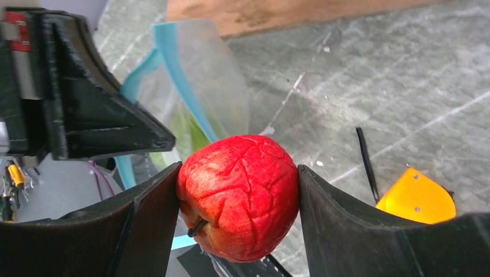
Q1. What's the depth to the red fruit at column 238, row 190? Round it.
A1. 4in

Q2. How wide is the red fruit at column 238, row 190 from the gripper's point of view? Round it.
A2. 2in

